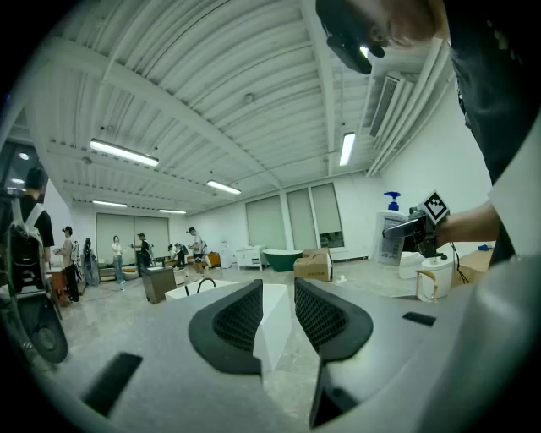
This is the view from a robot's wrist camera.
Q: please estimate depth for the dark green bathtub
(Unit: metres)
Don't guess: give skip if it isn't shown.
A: 3.56
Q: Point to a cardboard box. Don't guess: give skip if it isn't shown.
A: (x=313, y=267)
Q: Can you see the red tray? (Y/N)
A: N
